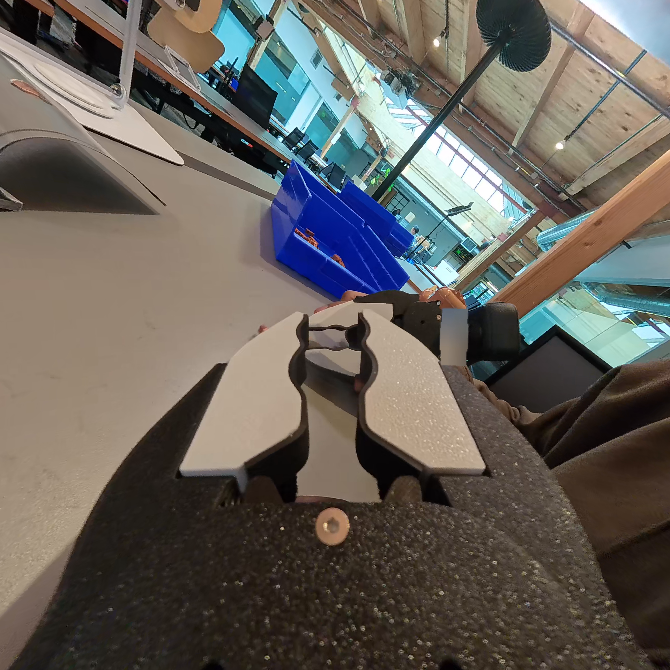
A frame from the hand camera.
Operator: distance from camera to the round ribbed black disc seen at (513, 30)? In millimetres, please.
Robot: Approximately 1252 mm.
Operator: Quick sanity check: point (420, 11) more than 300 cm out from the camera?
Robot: yes
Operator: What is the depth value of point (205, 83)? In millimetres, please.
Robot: Its depth is about 2080 mm.
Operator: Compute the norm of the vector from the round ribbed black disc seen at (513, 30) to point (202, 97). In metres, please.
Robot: It's about 1.576 m.
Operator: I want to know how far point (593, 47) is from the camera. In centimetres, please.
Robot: Somewhere near 284.3 cm.
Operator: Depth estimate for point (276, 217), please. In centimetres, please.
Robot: Around 50.3 cm.
